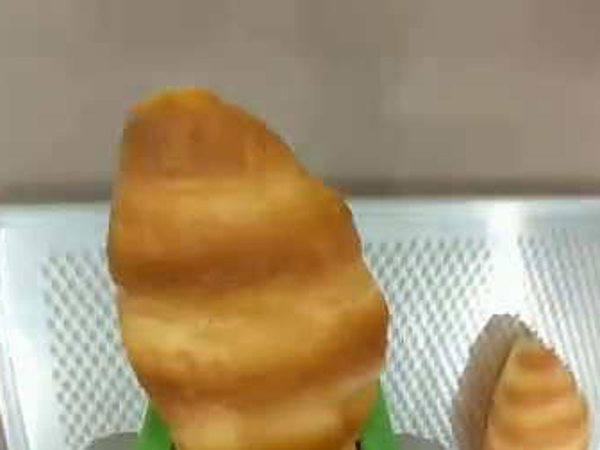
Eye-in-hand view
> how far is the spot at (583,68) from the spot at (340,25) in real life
138 mm
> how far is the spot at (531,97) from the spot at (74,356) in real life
267 mm
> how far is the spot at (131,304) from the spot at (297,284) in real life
28 mm
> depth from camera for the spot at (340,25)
282 mm
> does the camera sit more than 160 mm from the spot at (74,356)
Yes
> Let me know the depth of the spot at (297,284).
101 mm
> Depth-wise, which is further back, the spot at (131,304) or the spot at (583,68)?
The spot at (583,68)
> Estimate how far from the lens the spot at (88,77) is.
265 mm
